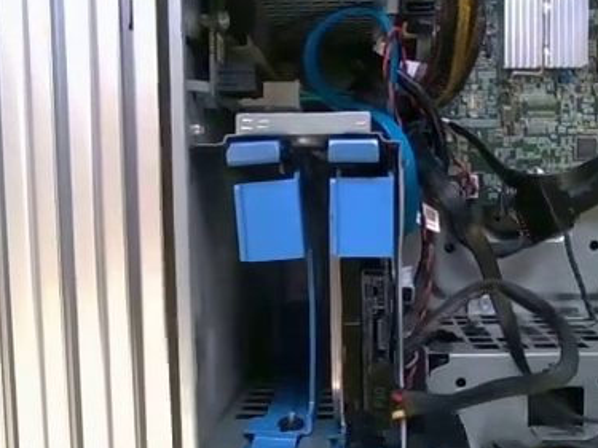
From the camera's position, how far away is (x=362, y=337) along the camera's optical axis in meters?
0.213

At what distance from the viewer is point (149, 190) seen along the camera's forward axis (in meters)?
0.378

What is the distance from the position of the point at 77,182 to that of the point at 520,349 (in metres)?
0.265

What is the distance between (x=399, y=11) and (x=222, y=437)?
23.0cm

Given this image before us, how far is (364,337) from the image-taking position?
21.3 centimetres

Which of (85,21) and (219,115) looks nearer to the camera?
(219,115)

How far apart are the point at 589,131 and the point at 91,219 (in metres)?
0.284

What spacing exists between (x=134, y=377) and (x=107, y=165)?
126 millimetres

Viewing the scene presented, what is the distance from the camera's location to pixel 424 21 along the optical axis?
1.046ft

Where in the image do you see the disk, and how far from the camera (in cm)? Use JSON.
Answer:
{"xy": [370, 322], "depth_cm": 21.2}

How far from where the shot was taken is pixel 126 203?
1.238 ft

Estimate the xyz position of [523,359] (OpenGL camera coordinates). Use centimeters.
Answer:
(9.2, -5.6, -25.0)

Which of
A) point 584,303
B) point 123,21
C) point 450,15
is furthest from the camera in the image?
point 123,21

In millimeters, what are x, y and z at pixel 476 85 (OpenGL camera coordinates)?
(94, 74, -330)

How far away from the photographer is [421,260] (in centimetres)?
28.2

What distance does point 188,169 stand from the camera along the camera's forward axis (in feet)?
0.672

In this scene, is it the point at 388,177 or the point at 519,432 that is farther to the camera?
the point at 519,432

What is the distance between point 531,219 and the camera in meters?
0.319
